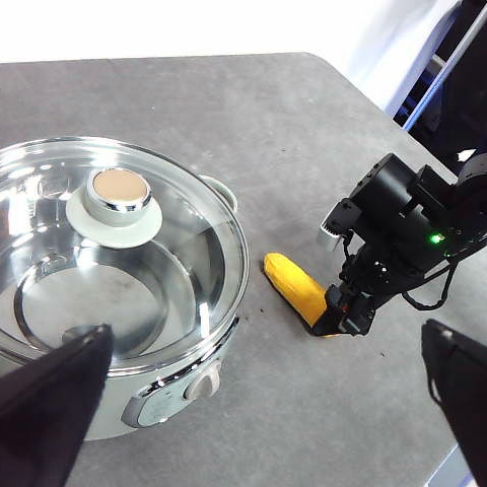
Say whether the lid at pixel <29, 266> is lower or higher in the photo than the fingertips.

higher

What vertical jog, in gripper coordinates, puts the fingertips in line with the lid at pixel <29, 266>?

10.0 cm down

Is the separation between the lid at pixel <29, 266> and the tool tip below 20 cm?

no

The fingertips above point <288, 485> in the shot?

yes

